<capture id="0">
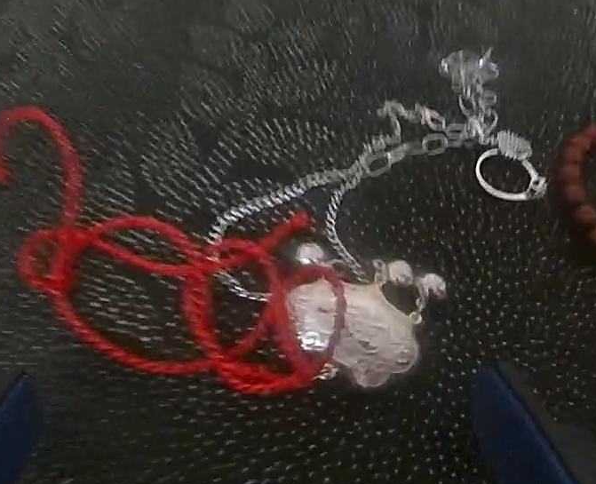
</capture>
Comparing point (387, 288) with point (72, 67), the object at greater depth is point (72, 67).
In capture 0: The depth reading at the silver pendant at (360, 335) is thirteen centimetres.
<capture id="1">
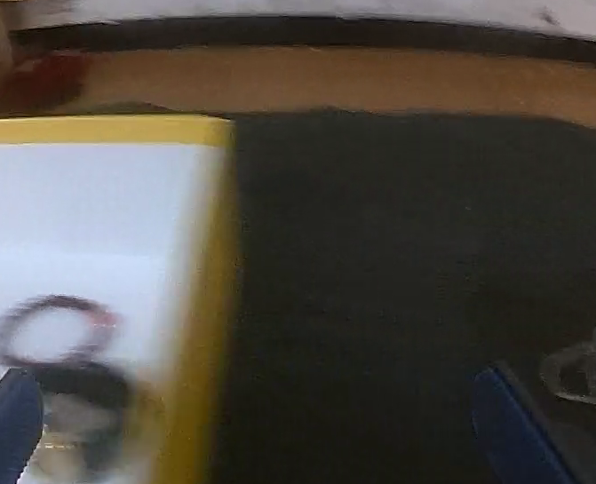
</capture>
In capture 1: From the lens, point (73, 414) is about twenty-three centimetres away.
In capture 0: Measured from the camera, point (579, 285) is fourteen centimetres away.
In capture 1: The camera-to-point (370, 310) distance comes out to thirty-two centimetres.
